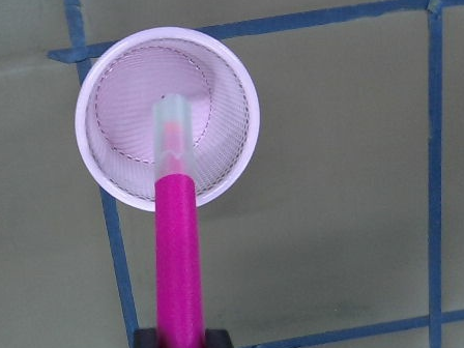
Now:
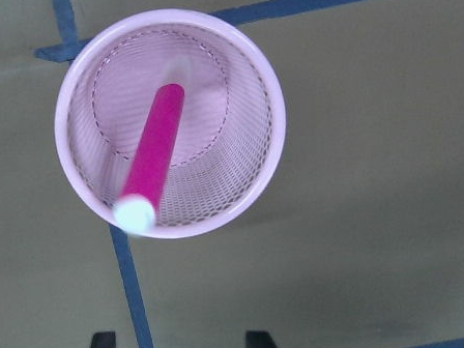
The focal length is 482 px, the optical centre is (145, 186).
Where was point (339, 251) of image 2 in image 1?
[301, 238]
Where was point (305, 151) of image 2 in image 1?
[274, 149]
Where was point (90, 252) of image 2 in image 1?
[86, 232]
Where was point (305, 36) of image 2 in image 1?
[276, 52]
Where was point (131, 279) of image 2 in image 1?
[120, 258]
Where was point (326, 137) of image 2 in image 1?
[292, 138]
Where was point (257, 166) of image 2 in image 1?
[236, 148]
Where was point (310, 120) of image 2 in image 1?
[279, 123]
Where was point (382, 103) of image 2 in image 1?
[339, 110]
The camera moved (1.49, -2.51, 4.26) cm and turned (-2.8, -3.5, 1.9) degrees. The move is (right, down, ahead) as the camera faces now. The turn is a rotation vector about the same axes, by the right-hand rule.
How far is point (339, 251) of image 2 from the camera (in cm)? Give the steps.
Same point in image 1: (301, 238)
Lens distortion: small
Without the rotation = (301, 238) rotated by (2.8, 3.5, -1.9) degrees = (335, 209)
Parallax in y = 209 - 251 = -42 px
Pixels from centre = 209 - 186 = 23 px
Depth = (focal length * move down - pixels from centre * move ahead) / parallax = (482 * (-2.51) - 23 * 4.26) / (-42) = (-1209.82 - 97.98) / (-42) = -1307.8 / (-42) = 31.1 cm
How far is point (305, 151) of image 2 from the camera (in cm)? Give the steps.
Same point in image 1: (274, 149)
Lens distortion: small
Without the rotation = (274, 149) rotated by (2.8, 3.5, -1.9) degrees = (305, 119)
Parallax in y = 119 - 151 = -32 px
Pixels from centre = 119 - 186 = -67 px
Depth = (focal length * move down - pixels from centre * move ahead) / parallax = (482 * (-2.51) - (-67) * 4.26) / (-32) = (-1209.82 - (-285.42)) / (-32) = -924.4 / (-32) = 28.9 cm
